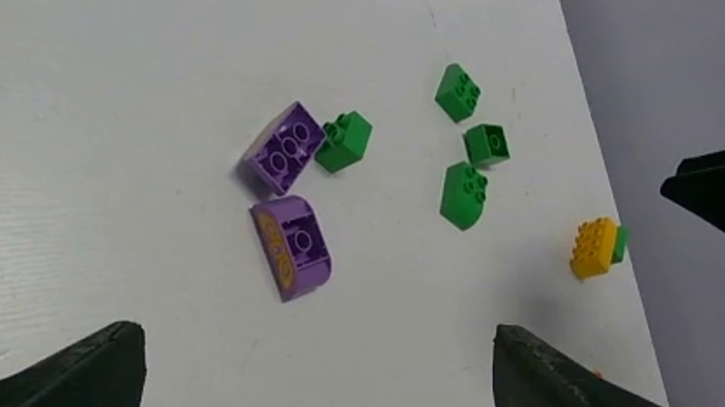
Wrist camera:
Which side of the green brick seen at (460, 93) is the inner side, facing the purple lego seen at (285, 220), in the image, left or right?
left
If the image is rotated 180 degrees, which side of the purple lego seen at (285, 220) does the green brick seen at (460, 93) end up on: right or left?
left
